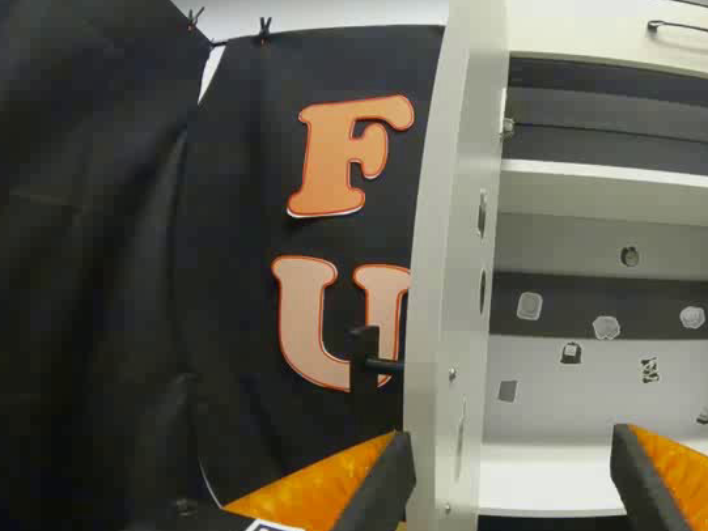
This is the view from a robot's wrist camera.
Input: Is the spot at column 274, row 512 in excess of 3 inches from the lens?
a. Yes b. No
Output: a.
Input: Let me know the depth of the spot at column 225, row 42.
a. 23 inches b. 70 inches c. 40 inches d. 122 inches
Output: c.
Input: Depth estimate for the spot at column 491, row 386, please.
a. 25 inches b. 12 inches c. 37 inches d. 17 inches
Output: a.
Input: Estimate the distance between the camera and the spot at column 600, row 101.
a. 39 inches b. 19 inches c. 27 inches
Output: b.
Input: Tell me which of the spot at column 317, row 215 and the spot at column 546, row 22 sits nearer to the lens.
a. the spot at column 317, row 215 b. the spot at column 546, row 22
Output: b.
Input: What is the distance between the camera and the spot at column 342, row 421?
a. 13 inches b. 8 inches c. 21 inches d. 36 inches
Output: d.
